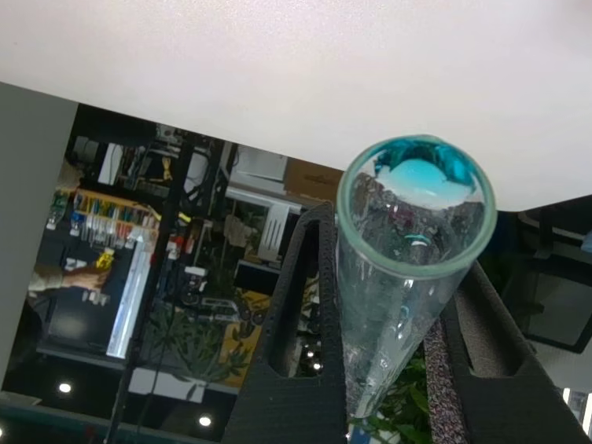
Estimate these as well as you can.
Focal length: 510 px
The camera depth at the spot at pixel (130, 196) is 2.17 metres.
The camera sees the spot at pixel (558, 94) at a depth of 0.22 metres.
From the viewpoint of this photo, the spot at pixel (203, 416) is 3.36 metres away.
The spot at pixel (569, 269) sits 1.98 metres from the camera.
The spot at pixel (198, 431) has a depth from the camera of 3.36 metres.
The direct distance between the spot at pixel (569, 269) and the spot at pixel (130, 196) works out to 1.84 metres.
The distance from the camera to the spot at pixel (17, 265) is 0.83 metres.
Seen from the camera, the spot at pixel (262, 108) lies at a depth of 0.36 metres.
